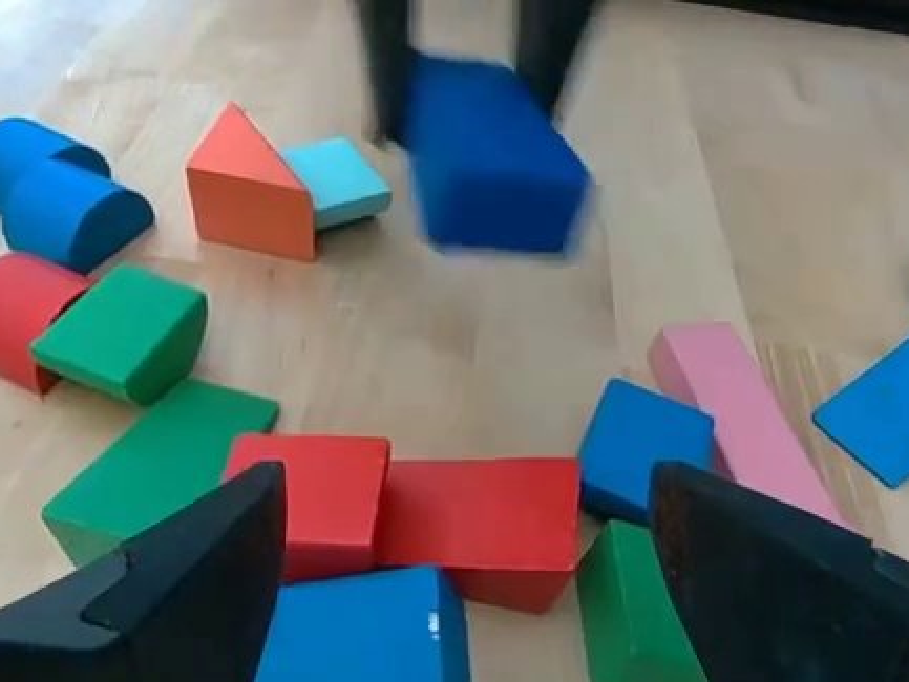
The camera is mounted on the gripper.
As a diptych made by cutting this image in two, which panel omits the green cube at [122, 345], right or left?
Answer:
right
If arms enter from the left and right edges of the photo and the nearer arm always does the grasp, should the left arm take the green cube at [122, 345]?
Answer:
yes
